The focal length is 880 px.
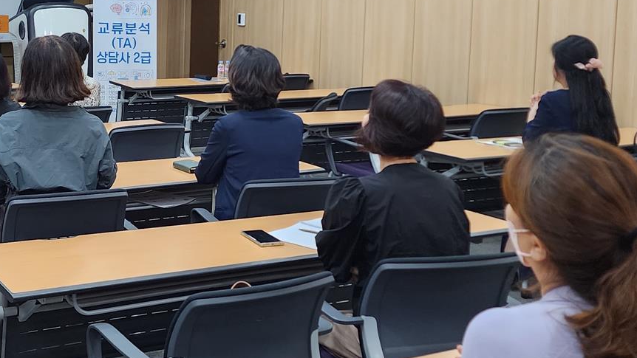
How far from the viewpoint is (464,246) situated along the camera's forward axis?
109 inches

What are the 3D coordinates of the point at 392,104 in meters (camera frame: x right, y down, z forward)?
(0.21, -0.22, 2.63)

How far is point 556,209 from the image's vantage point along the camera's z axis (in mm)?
1383

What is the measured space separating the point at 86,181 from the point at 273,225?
0.78 metres

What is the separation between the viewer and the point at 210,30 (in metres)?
11.0

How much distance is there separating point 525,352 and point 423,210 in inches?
50.6

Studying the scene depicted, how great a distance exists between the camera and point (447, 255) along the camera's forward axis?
2.71 m

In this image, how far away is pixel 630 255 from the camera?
136cm

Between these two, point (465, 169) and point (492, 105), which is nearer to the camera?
point (465, 169)

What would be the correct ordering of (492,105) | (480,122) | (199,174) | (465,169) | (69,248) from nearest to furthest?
(69,248) → (199,174) → (465,169) → (480,122) → (492,105)

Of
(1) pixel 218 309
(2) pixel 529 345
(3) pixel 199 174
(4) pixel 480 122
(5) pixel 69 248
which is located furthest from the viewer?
(4) pixel 480 122

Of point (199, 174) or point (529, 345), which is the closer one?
point (529, 345)

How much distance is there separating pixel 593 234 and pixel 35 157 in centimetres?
244

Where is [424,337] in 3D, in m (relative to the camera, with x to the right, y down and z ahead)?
(0.29, 0.45, 2.66)

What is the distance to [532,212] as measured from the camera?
4.65 ft

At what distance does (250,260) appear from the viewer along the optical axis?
9.37 ft

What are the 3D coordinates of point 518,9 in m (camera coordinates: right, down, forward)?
(1.62, -1.41, 7.53)

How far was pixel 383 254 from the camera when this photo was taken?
8.61 ft

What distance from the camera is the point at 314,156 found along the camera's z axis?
6.57m

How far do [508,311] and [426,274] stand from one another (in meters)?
1.13

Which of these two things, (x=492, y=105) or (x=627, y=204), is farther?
(x=492, y=105)

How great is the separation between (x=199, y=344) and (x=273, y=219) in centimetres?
123

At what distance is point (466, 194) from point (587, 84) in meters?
1.19
